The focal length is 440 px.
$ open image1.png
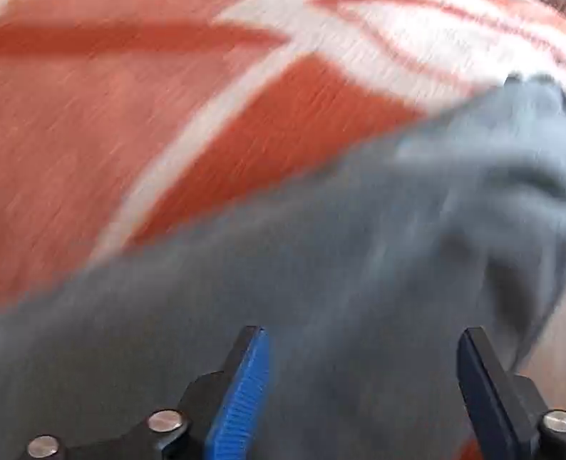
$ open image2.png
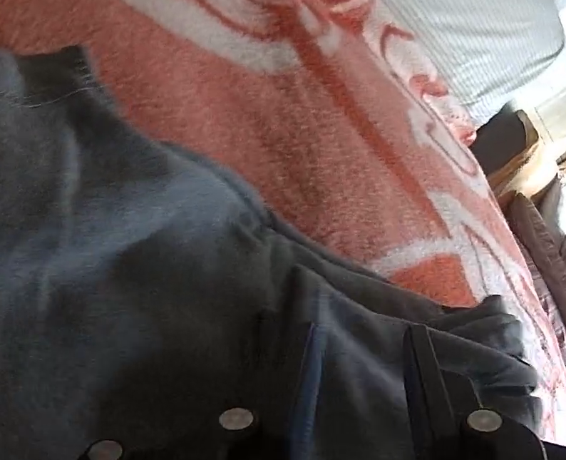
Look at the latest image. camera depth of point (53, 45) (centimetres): 18
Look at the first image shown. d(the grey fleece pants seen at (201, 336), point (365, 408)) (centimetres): 7
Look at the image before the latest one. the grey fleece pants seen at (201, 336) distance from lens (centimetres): 16
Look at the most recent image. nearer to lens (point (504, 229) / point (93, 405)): point (93, 405)
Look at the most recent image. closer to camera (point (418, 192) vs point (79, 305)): point (79, 305)
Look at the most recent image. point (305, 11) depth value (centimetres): 45
